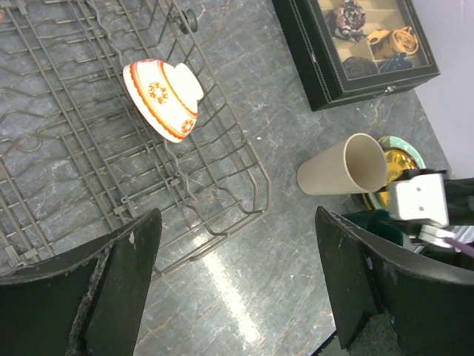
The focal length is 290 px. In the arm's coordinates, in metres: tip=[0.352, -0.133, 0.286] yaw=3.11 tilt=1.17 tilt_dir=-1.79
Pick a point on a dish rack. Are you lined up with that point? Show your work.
Dish rack: at (84, 165)
Spot straight below the gripper: (159, 239)
Error right in the picture ≈ -0.100 m
Error up in the picture ≈ 0.091 m
Picture right, in the arm's axes = (cos(yaw), sin(yaw)) = (cos(3.11), sin(3.11)) = (-1.000, 0.032)
Picture up, in the arm's axes = (-sin(yaw), cos(yaw)) = (-0.032, -1.000)
Move = error right · picture right + error up · picture up = -0.100 · (-1.000, 0.032) + 0.091 · (-0.032, -1.000) = (0.097, -0.094) m
Goal = tip + move = (0.352, -0.133) + (0.097, -0.094) = (0.449, -0.227) m
Length of the move = √(0.097² + (-0.094)²) = 0.135 m
Lined up (within 0.02 m)? 0.135 ≥ 0.02, so no
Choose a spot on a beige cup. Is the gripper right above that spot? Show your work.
Beige cup: at (361, 161)
Spot straight below the gripper: (159, 239)
Error right in the picture ≈ 0.295 m
Error up in the picture ≈ 0.123 m
Picture right, in the arm's axes = (cos(yaw), sin(yaw)) = (cos(3.11), sin(3.11)) = (-1.000, 0.032)
Picture up, in the arm's axes = (-sin(yaw), cos(yaw)) = (-0.032, -1.000)
Move = error right · picture right + error up · picture up = 0.295 · (-1.000, 0.032) + 0.123 · (-0.032, -1.000) = (-0.299, -0.114) m
Goal = tip + move = (0.352, -0.133) + (-0.299, -0.114) = (0.053, -0.247) m
Length of the move = √((-0.299)² + (-0.114)²) = 0.320 m
Lined up (within 0.02 m)? 0.320 ≥ 0.02, so no
